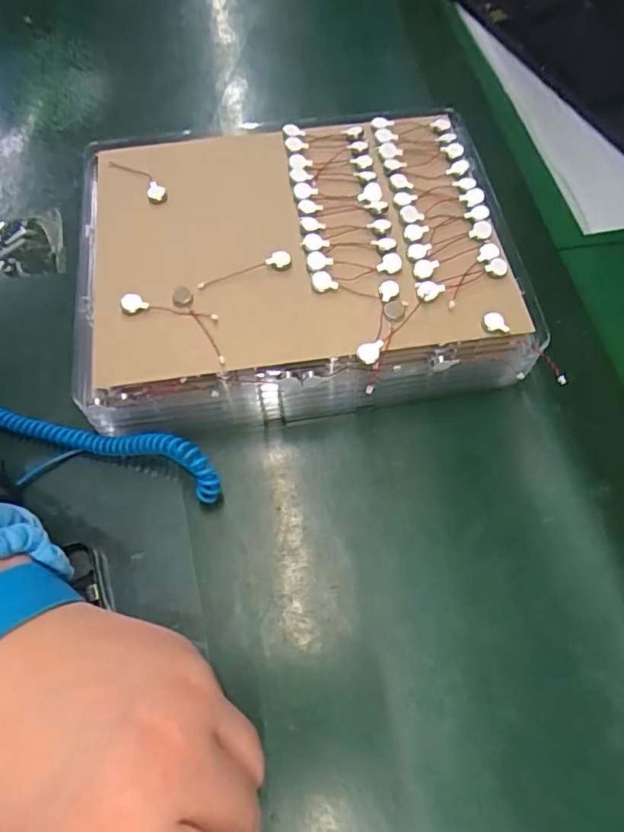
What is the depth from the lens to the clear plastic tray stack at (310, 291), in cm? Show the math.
Edge pixels: (71, 365), (543, 315)
Physical size across the line of sight ≈ 24.7 cm
Size in the image = √((543 − 71)² + (365 − 315)²) = 475 px
Focal length ≈ 540 px
Depth = focal length × physical size / size in the image = 540 × 24.7 / 475 = 28.1 cm
